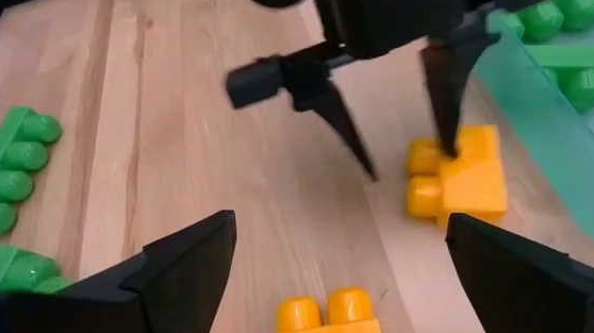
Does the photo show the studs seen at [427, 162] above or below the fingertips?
Above.

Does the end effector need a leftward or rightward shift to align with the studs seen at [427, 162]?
right

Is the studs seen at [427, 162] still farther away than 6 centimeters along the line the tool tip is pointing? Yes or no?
Yes.

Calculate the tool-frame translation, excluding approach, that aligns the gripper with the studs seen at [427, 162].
6.7 centimeters right, 2.6 centimeters down.

